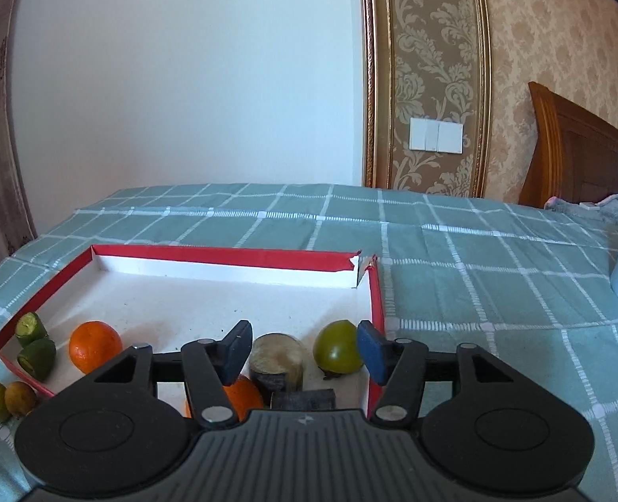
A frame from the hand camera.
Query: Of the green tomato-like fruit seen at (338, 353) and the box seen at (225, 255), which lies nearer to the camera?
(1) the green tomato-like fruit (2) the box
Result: (1)
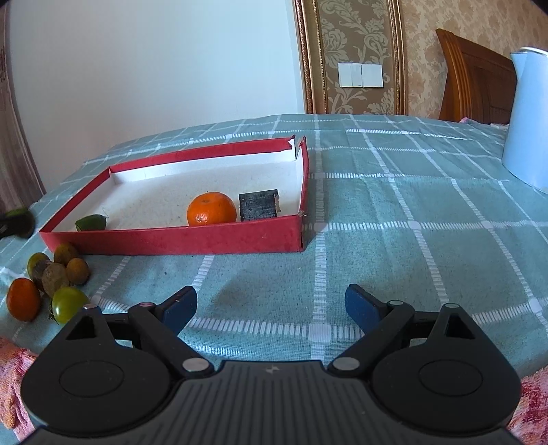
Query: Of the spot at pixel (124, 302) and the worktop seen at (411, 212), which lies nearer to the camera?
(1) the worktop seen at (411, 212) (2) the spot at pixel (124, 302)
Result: (2)
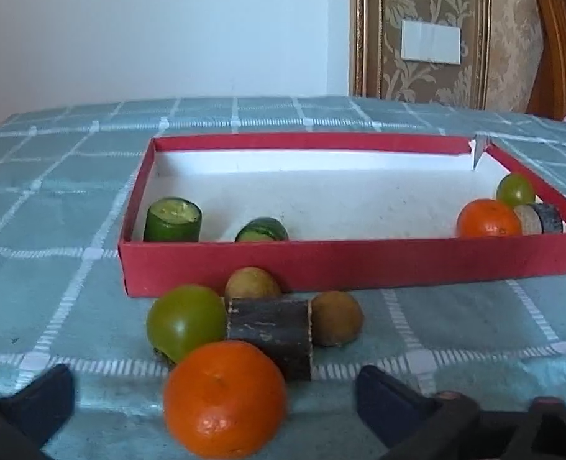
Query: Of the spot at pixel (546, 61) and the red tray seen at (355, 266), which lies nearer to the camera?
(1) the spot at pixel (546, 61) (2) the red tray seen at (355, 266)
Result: (2)
